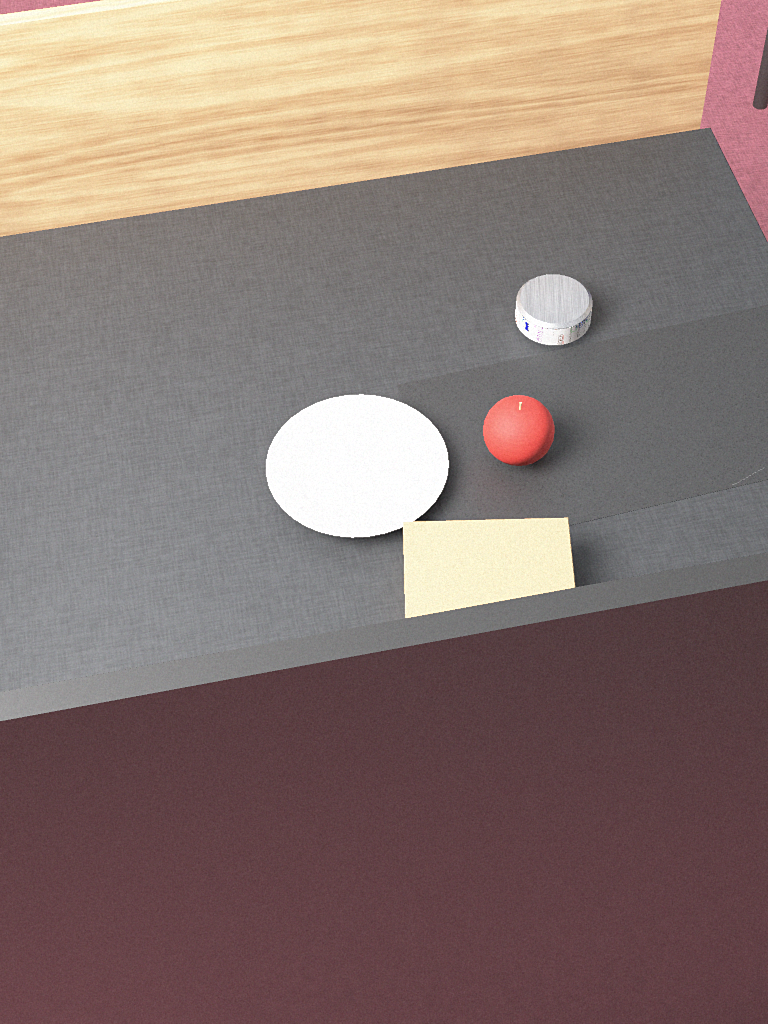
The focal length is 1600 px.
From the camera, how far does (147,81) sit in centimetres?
185.3

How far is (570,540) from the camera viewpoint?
156.4 centimetres

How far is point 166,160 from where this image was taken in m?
1.948

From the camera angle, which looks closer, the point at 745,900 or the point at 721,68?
the point at 745,900

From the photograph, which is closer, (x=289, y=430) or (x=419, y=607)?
(x=419, y=607)

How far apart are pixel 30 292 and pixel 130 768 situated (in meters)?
0.982

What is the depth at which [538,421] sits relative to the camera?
164.1 centimetres

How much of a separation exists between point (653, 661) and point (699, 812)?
0.823 feet

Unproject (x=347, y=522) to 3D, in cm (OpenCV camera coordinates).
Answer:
(-3.7, 1.1, 163.4)

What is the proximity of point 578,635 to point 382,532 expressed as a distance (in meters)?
0.638

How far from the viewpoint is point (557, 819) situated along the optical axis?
119.3 centimetres

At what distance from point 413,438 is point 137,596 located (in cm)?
33.7

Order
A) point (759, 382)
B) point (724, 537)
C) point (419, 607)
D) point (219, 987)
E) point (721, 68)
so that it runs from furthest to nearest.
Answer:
point (721, 68)
point (759, 382)
point (724, 537)
point (419, 607)
point (219, 987)

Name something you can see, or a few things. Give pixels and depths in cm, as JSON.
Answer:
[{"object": "can", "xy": [553, 309], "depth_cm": 177.5}]

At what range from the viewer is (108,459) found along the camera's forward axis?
170.7 centimetres

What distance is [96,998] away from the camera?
128.6 centimetres

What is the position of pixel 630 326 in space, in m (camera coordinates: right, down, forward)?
(0.278, -0.209, 1.805)

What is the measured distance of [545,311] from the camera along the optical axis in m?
1.774
